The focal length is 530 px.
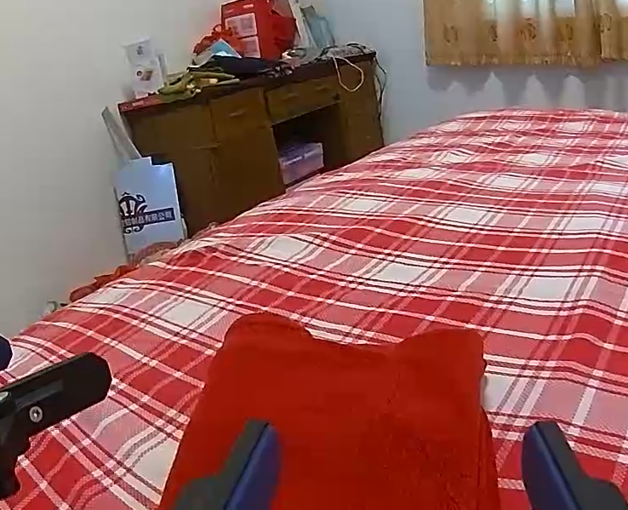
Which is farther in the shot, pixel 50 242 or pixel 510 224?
pixel 50 242

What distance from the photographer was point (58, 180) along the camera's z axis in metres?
1.950

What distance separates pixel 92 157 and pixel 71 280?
0.513 m

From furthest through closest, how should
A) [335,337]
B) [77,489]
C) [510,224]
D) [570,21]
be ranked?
[570,21] → [510,224] → [335,337] → [77,489]

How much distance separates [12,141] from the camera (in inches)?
70.62

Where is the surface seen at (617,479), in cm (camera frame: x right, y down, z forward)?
(17.5, 13.1, 24.9)

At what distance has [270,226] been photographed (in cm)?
77.4

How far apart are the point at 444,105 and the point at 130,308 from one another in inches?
74.04

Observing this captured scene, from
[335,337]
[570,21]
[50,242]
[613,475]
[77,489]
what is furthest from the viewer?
[50,242]

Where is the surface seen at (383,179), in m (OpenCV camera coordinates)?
(0.118, -0.132, 0.899)

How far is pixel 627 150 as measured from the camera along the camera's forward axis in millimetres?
836

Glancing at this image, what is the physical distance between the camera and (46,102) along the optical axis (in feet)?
6.104

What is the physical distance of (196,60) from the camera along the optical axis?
2261 millimetres

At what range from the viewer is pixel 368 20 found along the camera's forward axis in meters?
2.264

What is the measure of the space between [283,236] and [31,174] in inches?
63.44

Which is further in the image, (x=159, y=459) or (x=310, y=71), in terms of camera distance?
(x=310, y=71)

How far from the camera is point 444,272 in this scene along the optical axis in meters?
0.538

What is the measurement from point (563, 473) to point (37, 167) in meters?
2.182

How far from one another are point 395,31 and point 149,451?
7.241 ft

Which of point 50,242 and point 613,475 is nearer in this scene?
point 613,475

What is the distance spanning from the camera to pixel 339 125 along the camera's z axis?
217.8 centimetres

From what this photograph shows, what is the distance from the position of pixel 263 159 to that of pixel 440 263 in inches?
56.24

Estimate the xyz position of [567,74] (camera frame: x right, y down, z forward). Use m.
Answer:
(0.942, -0.713, 1.759)
